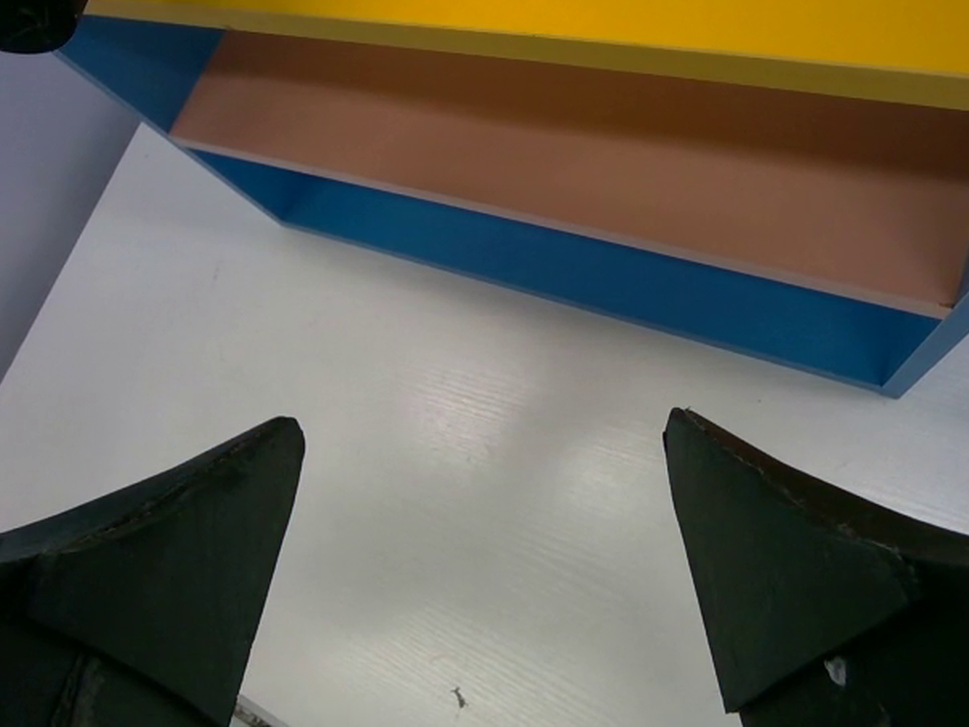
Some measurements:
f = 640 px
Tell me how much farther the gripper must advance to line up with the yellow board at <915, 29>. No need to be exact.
8 centimetres

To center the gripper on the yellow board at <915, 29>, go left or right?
right

